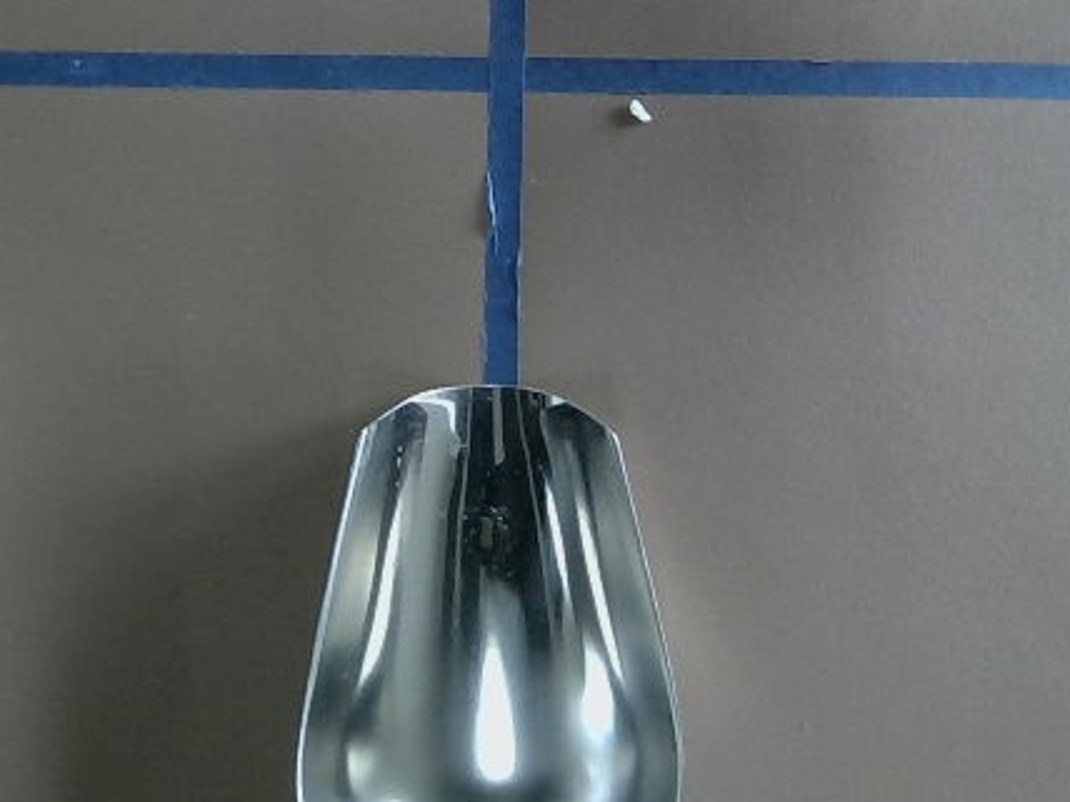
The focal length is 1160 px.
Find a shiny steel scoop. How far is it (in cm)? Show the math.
Location: (488, 755)
Endpoints: (308, 682), (671, 682)
Size in pixels = 671 - 308 = 363 px
Physical size ≈ 9.5 cm
Depth = focal length · physical size / size in pixels = 1160 · 9.5 / 363 = 30.4 cm
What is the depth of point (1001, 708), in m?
0.333
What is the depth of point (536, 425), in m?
0.324
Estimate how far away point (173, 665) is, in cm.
33.3
